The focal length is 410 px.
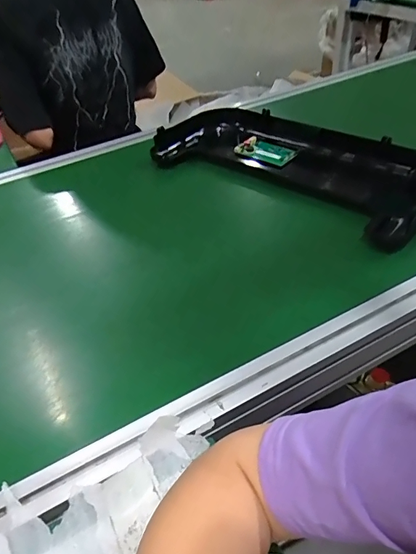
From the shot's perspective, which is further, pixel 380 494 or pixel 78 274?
pixel 78 274

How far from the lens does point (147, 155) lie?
779 millimetres

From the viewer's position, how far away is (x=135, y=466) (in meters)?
0.339

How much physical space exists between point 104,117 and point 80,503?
3.265ft

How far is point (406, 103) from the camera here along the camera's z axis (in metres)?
1.068

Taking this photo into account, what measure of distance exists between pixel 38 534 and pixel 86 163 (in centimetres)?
60.5

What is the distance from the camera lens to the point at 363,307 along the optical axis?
18.18 inches

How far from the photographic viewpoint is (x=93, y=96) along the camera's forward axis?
42.36 inches

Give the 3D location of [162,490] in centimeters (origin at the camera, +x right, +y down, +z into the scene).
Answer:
(-3.8, 18.1, 32.4)

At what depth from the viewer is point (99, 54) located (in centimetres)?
104.7

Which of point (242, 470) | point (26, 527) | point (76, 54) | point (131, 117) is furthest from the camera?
point (131, 117)

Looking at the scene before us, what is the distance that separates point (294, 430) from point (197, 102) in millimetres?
1706

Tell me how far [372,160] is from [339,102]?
0.515 metres

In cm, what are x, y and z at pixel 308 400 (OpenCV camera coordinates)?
(11.7, 14.5, 45.6)

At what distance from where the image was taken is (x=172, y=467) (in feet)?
1.109

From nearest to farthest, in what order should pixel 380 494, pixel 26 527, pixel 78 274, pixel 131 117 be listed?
1. pixel 380 494
2. pixel 26 527
3. pixel 78 274
4. pixel 131 117

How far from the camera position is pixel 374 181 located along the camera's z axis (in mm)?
677

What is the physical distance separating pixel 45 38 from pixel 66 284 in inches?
22.84

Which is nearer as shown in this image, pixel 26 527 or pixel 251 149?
pixel 26 527

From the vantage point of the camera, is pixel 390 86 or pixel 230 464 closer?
pixel 230 464

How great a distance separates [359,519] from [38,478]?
0.284 meters

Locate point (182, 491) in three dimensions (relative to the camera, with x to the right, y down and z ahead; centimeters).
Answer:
(-1.7, 13.9, 24.7)

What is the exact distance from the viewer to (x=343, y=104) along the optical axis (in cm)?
112.7
